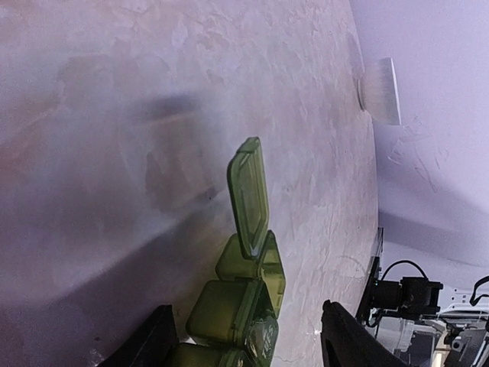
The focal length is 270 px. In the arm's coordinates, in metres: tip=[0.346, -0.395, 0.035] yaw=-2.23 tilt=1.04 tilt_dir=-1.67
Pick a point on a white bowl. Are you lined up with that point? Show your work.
White bowl: pixel (377, 84)
Where the gripper would land, going straight down: (196, 301)
Error right in the picture ≈ 0.334 m
Error up in the picture ≈ 0.203 m
Picture right, in the arm's axes = (cos(yaw), sin(yaw)) = (cos(-2.23), sin(-2.23)) = (-0.612, -0.790)
Picture up, in the arm's axes = (-sin(yaw), cos(yaw)) = (0.790, -0.612)
Move = error right × picture right + error up × picture up = 0.334 × (-0.612, -0.790) + 0.203 × (0.790, -0.612) = (-0.044, -0.388) m
Goal = tip + move = (0.346, -0.395) + (-0.044, -0.388) = (0.302, -0.783) m
Length of the move = √((-0.044)² + (-0.388)²) = 0.390 m
Lined up (within 0.02 m)? 0.390 ≥ 0.02, so no
